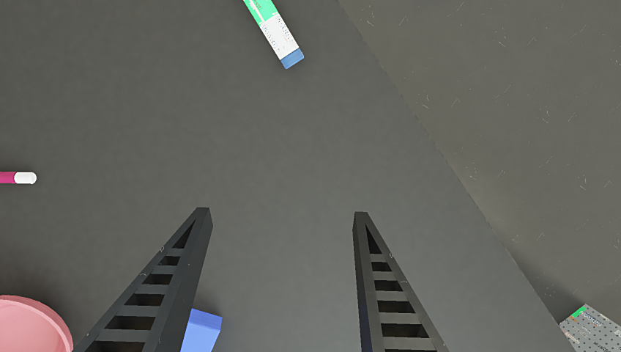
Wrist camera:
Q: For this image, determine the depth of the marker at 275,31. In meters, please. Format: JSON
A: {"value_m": 0.275}
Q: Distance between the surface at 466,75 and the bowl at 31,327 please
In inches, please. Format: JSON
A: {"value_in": 48.4}
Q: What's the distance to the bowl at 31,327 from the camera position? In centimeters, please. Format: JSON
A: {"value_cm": 31.4}
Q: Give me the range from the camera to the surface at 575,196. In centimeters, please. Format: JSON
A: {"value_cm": 134.7}
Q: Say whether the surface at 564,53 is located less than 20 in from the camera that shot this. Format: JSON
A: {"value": false}
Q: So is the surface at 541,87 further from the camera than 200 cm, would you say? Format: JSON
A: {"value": false}
